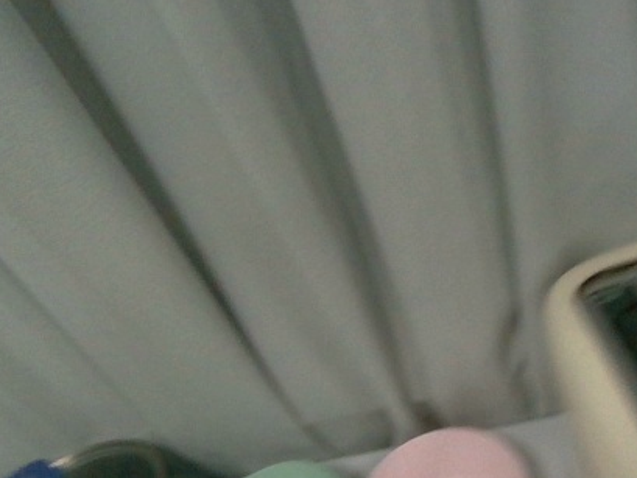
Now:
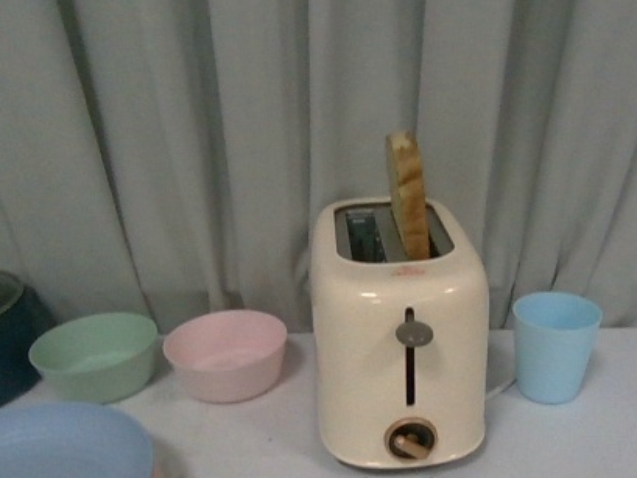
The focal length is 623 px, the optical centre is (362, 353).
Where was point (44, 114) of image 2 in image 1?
[113, 264]
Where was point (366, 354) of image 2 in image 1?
out of view
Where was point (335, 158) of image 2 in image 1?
[552, 203]
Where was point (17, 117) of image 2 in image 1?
[82, 278]
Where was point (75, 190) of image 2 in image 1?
[185, 340]
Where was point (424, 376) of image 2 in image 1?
out of view
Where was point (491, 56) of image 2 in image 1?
out of view
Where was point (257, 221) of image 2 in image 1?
[443, 319]
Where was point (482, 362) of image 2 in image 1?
out of view
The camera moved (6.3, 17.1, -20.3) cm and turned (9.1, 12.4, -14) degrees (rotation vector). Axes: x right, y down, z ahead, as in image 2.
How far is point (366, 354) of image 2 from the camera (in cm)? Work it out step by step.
In image 1: out of view, so can't triangulate
Depth ≈ 43.3 cm
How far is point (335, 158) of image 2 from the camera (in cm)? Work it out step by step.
In image 1: (552, 203)
Lens distortion: small
With the camera's turn undone = (552, 203) rotated by (-9.1, -12.4, 14) degrees = (427, 339)
Shift in y = 339 - 158 = 181 px
Pixels from centre = 339 - 353 = -14 px
Depth = (focal length × move down - pixels from centre × move ahead) / shift = (623 × 17.1 - (-14) × (-20.3)) / 181 = (10653.3 - 284.2) / 181 = 10369.1 / 181 = 57.3 cm
